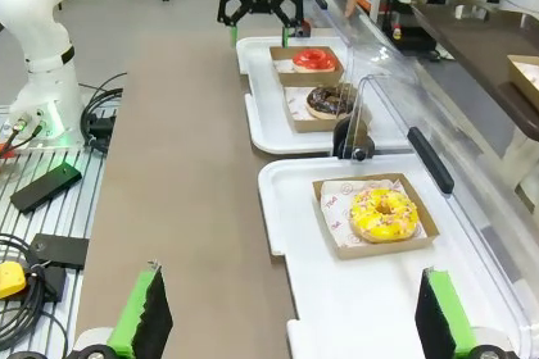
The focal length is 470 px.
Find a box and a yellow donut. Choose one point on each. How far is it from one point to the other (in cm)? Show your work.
Box: pixel (363, 250), depth ≈ 57.5 cm
Yellow donut: pixel (383, 214), depth ≈ 60.4 cm
Offset across the image ≈ 5.2 cm
Depth offset = 60.4 − 57.5 = 2.9 cm
Distance = √(offset across the image² + depth offset²) = √(5.2² + 2.9²) = 6.0 cm
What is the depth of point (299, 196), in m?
0.667
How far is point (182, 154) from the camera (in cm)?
75.5
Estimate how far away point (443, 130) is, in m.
0.481
